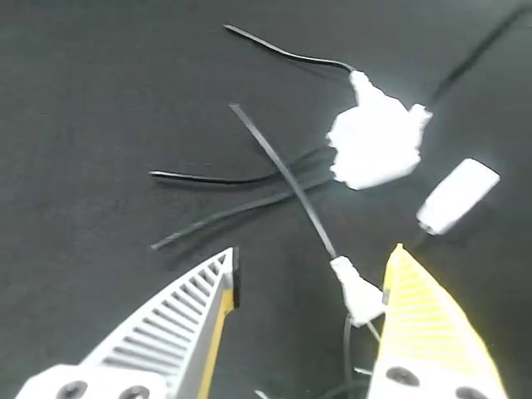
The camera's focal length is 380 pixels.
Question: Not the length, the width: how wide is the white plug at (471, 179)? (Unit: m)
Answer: 0.025 metres

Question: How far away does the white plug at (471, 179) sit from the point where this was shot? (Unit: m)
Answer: 0.256 metres

